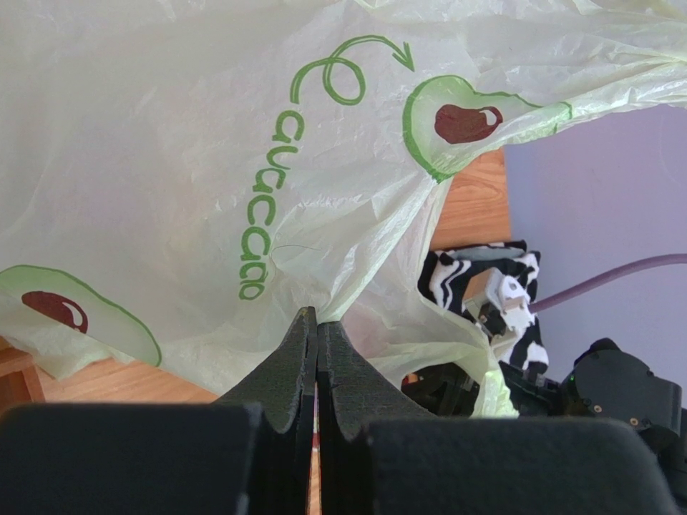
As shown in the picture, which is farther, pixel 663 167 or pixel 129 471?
pixel 663 167

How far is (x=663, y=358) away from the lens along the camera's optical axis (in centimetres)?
79.7

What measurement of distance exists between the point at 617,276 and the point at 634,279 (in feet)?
0.083

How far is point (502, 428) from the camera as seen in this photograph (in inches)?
1.36

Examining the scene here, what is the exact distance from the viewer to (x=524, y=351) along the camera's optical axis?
817mm

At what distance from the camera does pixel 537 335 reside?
872 mm

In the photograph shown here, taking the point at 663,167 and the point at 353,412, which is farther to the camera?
the point at 663,167

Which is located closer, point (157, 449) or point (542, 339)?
point (157, 449)

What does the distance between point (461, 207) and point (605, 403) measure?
18.18 inches

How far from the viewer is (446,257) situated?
610mm

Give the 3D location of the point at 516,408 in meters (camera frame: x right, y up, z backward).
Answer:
(0.137, -0.120, -0.375)

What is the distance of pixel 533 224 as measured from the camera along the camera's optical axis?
0.900 m

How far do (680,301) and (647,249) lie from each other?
95 millimetres

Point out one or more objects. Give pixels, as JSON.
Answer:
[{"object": "plastic bag", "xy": [124, 162]}]

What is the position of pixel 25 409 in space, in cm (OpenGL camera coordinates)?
(-2.4, -1.1, -3.3)

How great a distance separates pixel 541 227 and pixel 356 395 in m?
0.893

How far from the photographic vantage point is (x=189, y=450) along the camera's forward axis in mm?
32

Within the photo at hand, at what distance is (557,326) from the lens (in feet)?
2.928
